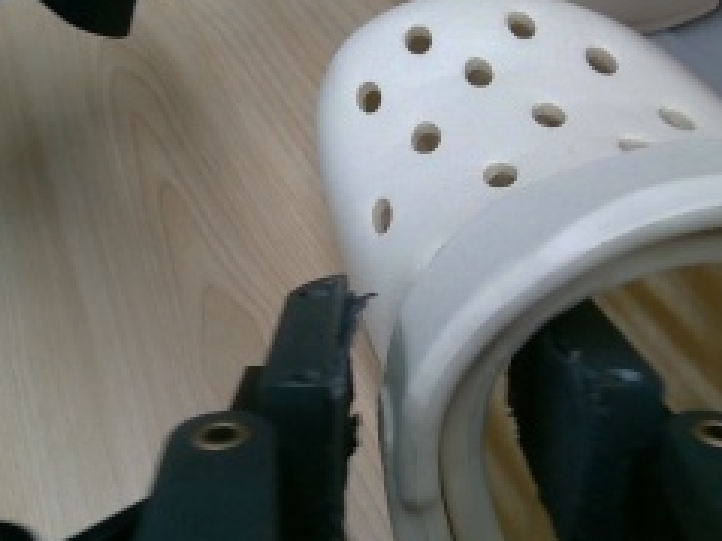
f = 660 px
**Question:** depth of the spot at column 472, row 282
Report lengths in inches.
**Answer:** About 3.2 inches

**Question:** Any idea how far the spot at column 98, row 43 is from the spot at column 297, row 167? Report lengths in inches.
**Answer:** About 6.3 inches

**Question:** Let me know the depth of the spot at column 297, row 167. Report lengths in inches.
**Answer:** About 9.6 inches

